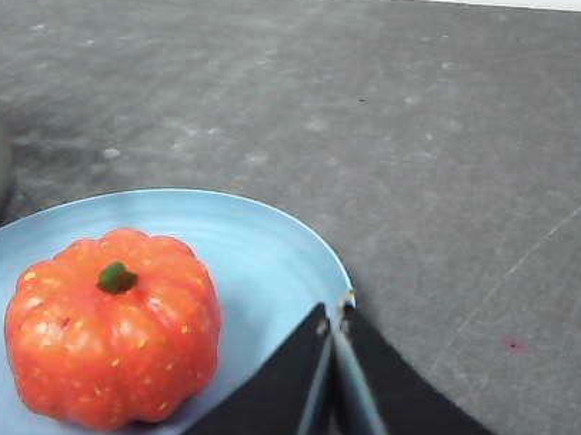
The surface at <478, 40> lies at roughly sixty-one centimetres from the camera.
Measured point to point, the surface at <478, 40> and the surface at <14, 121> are forty-two centimetres apart.
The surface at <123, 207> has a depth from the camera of thirty-six centimetres.
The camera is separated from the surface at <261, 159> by forty-four centimetres.
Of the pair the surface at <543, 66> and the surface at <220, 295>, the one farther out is the surface at <543, 66>.
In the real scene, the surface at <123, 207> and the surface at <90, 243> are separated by nine centimetres, point to point.
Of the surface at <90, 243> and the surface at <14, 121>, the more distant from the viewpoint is the surface at <14, 121>.
